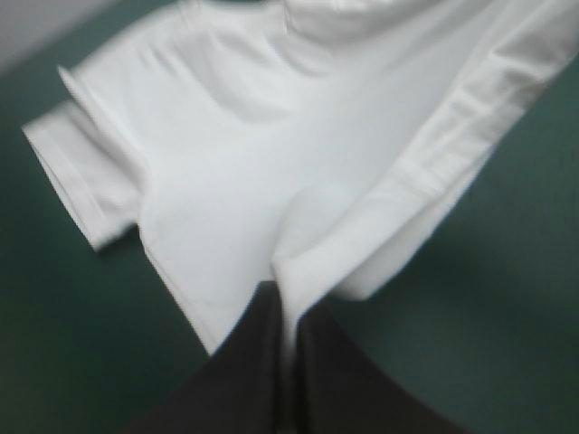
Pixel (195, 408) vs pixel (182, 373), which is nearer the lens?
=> pixel (195, 408)
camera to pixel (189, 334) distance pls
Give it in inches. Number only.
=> 17.0
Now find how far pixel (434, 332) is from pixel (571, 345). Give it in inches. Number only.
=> 4.7
